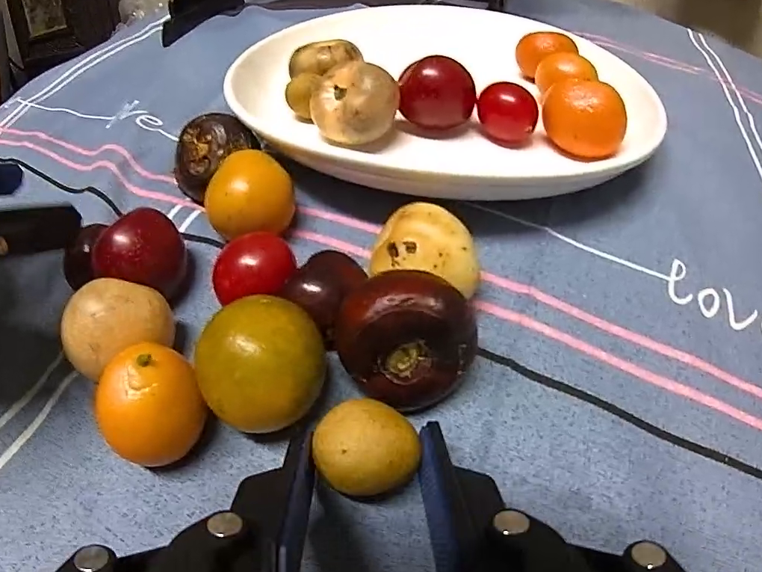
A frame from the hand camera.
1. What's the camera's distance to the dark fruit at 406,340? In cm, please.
12.3 cm
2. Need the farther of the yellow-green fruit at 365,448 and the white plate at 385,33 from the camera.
the white plate
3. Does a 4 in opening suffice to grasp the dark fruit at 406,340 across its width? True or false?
true
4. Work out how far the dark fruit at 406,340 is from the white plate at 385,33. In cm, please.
28.7 cm
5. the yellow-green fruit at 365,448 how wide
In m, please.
0.027 m
